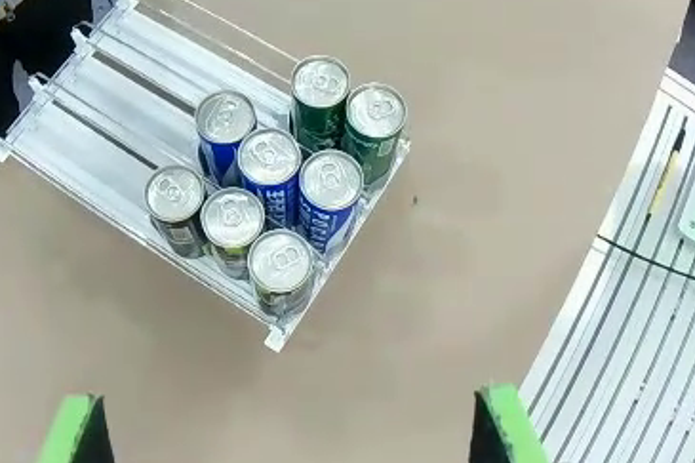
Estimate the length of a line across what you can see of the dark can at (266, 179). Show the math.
Physical size ≈ 4.3 cm
Edge pixels: (242, 179), (296, 179)
Apparent size = 296 - 242 = 54 px
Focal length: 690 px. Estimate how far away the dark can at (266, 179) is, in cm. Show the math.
Depth = focal length · physical size / apparent size = 690 · 4.3 / 54 = 54.9 cm
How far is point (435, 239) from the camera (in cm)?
67.6
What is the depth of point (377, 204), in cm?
68.8
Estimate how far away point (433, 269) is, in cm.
66.6
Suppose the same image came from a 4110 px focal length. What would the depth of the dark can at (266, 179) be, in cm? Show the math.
Depth = focal length · physical size / apparent size = 4110 · 4.3 / 54 = 327.3 cm
